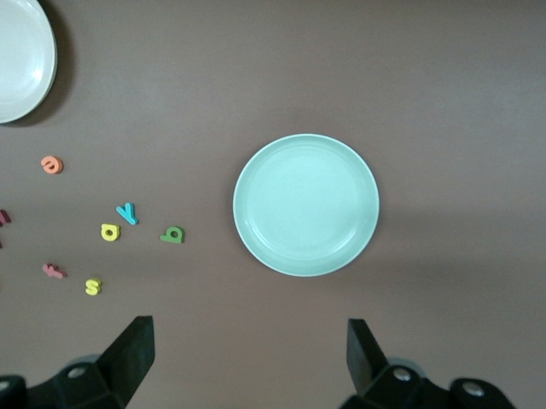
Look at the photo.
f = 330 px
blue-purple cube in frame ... no
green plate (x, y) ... (x=305, y=204)
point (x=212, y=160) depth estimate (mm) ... 476
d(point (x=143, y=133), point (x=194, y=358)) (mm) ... 362
